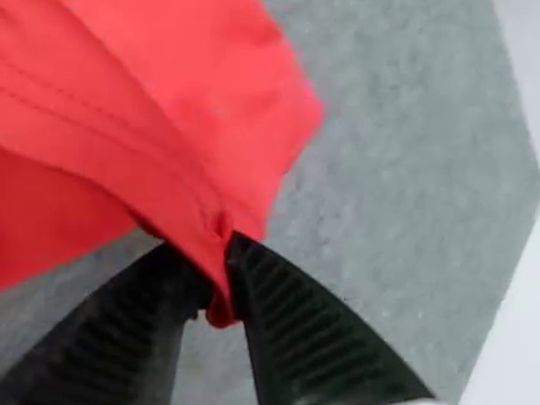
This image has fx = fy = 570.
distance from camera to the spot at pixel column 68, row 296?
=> Its depth is about 9.1 in.
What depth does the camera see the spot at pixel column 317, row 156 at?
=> I'd estimate 13.2 in.
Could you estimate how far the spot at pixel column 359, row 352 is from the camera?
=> Close to 3.8 in.
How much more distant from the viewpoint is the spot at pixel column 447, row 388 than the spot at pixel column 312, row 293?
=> Looks like 14.4 in.
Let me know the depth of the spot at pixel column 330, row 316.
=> 4.2 in.
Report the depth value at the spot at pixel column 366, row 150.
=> Roughly 14.7 in.
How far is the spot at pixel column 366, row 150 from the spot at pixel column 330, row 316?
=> My estimate is 11.0 in.
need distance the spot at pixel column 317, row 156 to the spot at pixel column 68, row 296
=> Approximately 6.5 in.
